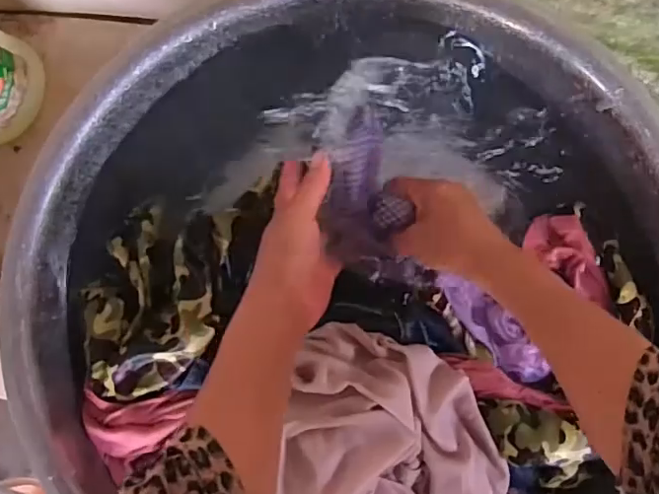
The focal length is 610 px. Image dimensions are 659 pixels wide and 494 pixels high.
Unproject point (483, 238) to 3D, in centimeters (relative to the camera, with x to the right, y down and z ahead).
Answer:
(11.4, -0.6, 44.1)

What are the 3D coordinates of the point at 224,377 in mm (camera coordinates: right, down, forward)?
(-67, 81, 373)

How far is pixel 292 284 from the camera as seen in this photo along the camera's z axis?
16.73 inches

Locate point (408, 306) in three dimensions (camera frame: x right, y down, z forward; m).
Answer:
(0.070, 0.053, 0.537)

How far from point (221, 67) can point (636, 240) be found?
0.470m

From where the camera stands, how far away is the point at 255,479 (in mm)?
336

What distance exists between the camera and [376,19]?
0.538 metres

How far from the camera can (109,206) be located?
24.46 inches

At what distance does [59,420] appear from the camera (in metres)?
0.526

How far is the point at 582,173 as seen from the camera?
1.811ft

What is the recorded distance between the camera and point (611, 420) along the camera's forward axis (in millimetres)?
330

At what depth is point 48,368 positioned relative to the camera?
1.733ft

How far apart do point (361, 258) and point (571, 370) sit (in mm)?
205

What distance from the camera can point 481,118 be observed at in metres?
0.560
